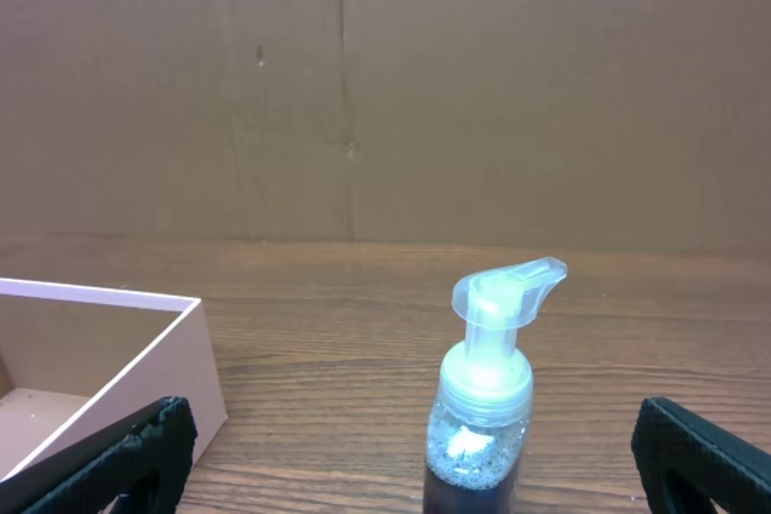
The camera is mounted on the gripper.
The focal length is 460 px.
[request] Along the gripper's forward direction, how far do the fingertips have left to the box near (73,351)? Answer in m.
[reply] 0.210 m.
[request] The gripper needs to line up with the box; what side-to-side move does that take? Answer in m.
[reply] Left by 0.252 m.
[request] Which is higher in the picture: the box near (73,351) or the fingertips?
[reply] The box near (73,351).
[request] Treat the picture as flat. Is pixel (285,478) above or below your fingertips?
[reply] Below.
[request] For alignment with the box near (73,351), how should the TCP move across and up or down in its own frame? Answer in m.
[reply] Left by 0.252 m and down by 0.138 m.
